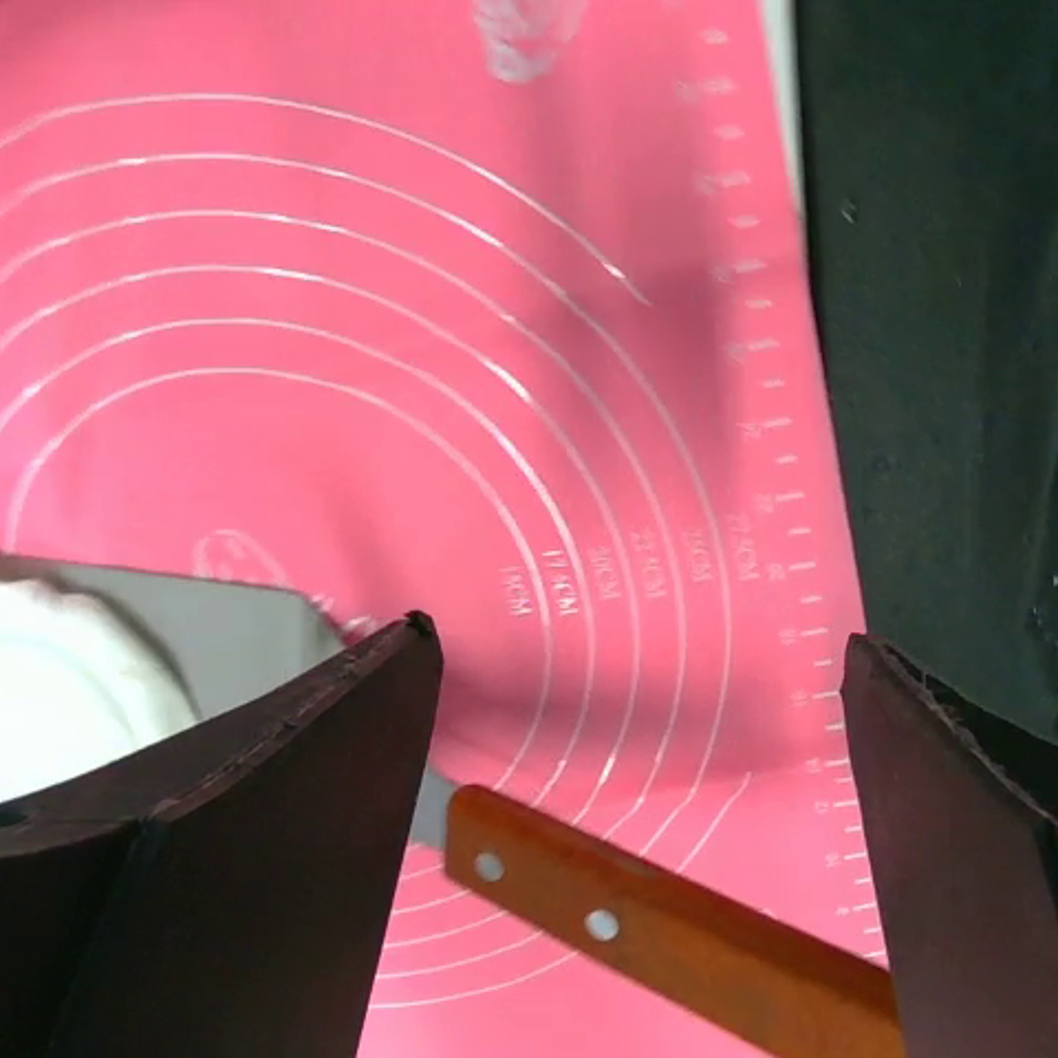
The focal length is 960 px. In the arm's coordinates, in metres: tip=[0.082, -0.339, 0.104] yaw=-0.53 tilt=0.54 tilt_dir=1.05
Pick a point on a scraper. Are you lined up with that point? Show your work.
Scraper: at (801, 997)
Spot straight below the gripper: (656, 479)
Gap right in the picture ≈ 0.029 m
Gap up in the picture ≈ -0.070 m
Picture right, in the arm's axes = (cos(yaw), sin(yaw)) = (cos(-0.53), sin(-0.53)) = (0.863, -0.506)
Picture up, in the arm's axes = (-sin(yaw), cos(yaw)) = (0.506, 0.863)
Move = gap right × picture right + gap up × picture up = 0.029 × (0.863, -0.506) + (-0.070) × (0.506, 0.863) = (-0.010, -0.075) m
New position = tip + move = (0.082, -0.339) + (-0.010, -0.075) = (0.072, -0.414) m
Length of the move = √((-0.010)² + (-0.075)²) = 0.076 m
Lined up (within 0.02 m)? 0.076 ≥ 0.02, so no
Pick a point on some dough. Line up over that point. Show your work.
Dough: at (9, 684)
Spot straight below the gripper: (656, 479)
Gap right in the picture ≈ -0.170 m
Gap up in the picture ≈ -0.053 m
Picture right, in the arm's axes = (cos(yaw), sin(yaw)) = (cos(-0.53), sin(-0.53)) = (0.863, -0.506)
Picture up, in the arm's axes = (-sin(yaw), cos(yaw)) = (0.506, 0.863)
Move = gap right × picture right + gap up × picture up = -0.170 × (0.863, -0.506) + (-0.053) × (0.506, 0.863) = (-0.174, 0.040) m
New position = tip + move = (0.082, -0.339) + (-0.174, 0.040) = (-0.092, -0.299) m
Length of the move = √((-0.174)² + 0.040²) = 0.179 m
Lined up to begin with (within 0.02 m)? 0.179 ≥ 0.02, so no
